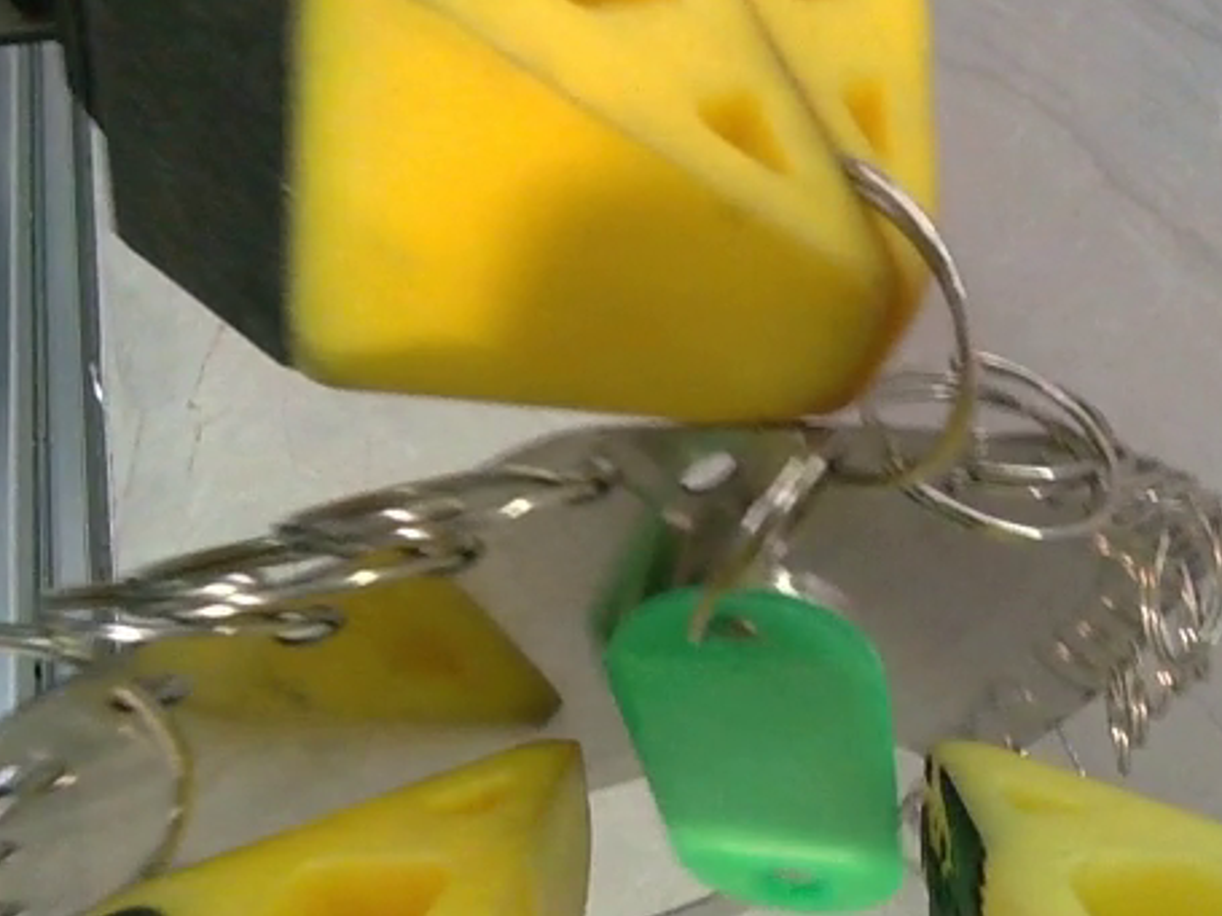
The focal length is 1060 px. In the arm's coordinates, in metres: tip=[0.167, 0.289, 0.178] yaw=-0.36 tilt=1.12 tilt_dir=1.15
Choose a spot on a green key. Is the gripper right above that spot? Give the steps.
Green key: at (737, 764)
Going straight down, the gripper lands at: (751, 807)
Gap right in the picture ≈ -0.002 m
Gap up in the picture ≈ 0.003 m
Picture right, in the arm's axes = (cos(yaw), sin(yaw)) = (cos(-0.36), sin(-0.36)) = (0.936, -0.352)
Picture up, in the arm's axes = (-sin(yaw), cos(yaw)) = (0.352, 0.936)
Move = gap right · picture right + gap up · picture up = -0.002 · (0.936, -0.352) + 0.003 · (0.352, 0.936) = (-0.001, 0.004) m
Goal = tip + move = (0.167, 0.289) + (-0.001, 0.004) = (0.166, 0.293) m
Length of the move = √((-0.001)² + 0.004²) = 0.004 m
Lined up (within 0.02 m)? 0.004 < 0.02, so yes
